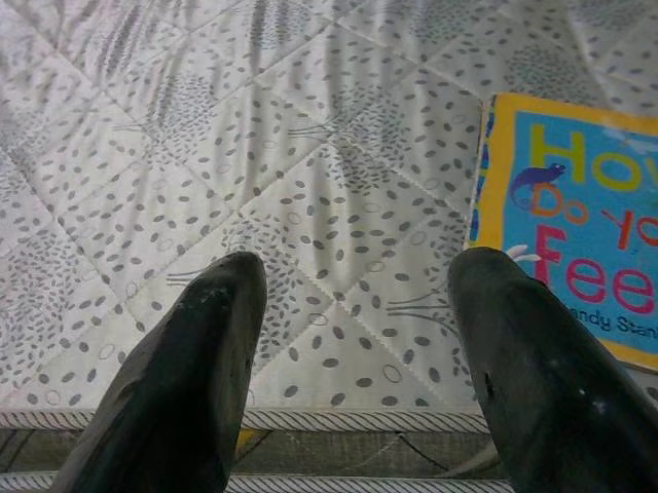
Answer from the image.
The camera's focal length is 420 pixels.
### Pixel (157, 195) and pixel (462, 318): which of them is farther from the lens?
Pixel (157, 195).

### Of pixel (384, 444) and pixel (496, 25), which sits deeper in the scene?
Pixel (496, 25).

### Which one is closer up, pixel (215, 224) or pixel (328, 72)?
Pixel (215, 224).

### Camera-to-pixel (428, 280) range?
Approximately 26.4cm.

